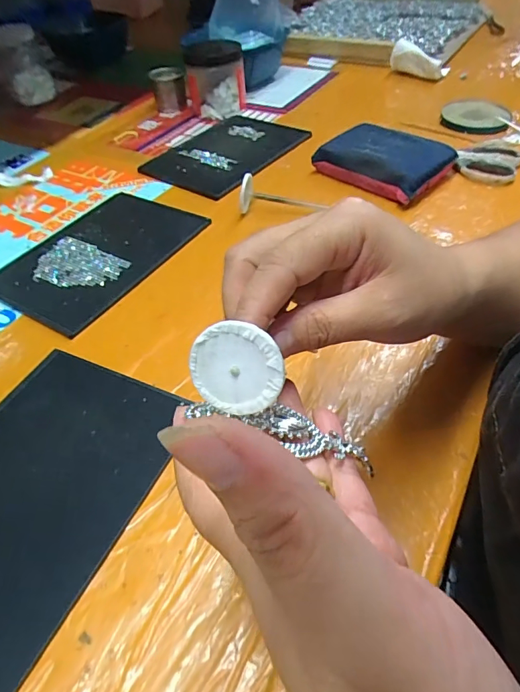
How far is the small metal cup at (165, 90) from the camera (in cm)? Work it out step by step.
Endpoints: (167, 66), (167, 114)
Real span ≈ 7.4 cm
Apparent span = 114 − 66 = 48 px
Focal length ≈ 430 px
Distance = focal length × real span ÷ apparent span = 430 × 7.4 ÷ 48 = 66.3 cm
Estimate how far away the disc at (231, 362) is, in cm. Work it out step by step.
Endpoints: (189, 367), (284, 367)
Real span ≈ 3.4 cm
Apparent span = 284 − 189 = 95 px
Distance = focal length × real span ÷ apparent span = 430 × 3.4 ÷ 95 = 15.4 cm
